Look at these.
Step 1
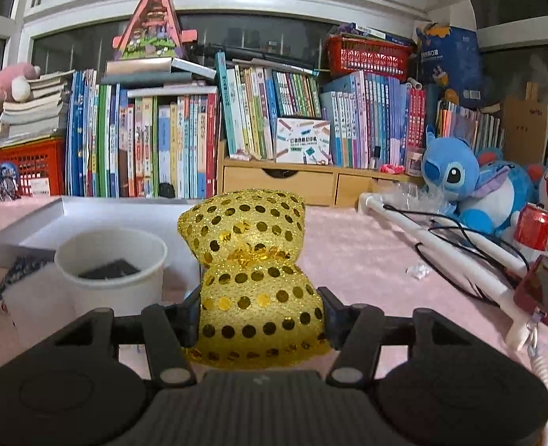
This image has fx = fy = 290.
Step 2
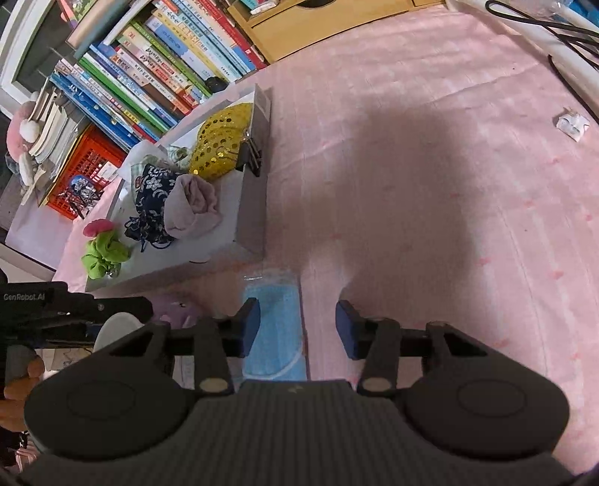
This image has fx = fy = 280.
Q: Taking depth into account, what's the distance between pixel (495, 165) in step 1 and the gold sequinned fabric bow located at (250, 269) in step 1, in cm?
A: ~62.7 centimeters
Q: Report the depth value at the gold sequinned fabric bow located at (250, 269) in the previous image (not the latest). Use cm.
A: ~12.3 centimeters
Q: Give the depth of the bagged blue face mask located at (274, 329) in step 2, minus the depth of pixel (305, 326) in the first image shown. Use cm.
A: 6.8 centimeters
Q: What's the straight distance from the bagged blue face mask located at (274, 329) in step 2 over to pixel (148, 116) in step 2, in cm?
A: ~51.8 centimeters
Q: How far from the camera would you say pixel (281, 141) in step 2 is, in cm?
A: ~27.0 centimeters
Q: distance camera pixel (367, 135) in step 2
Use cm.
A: ~21.7 centimeters
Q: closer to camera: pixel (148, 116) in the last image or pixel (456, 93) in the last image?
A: Pixel (456, 93) in the last image
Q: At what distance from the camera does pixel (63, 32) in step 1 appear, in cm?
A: ~61.6 centimeters
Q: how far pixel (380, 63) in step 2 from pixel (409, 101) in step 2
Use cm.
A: ~8.5 centimeters
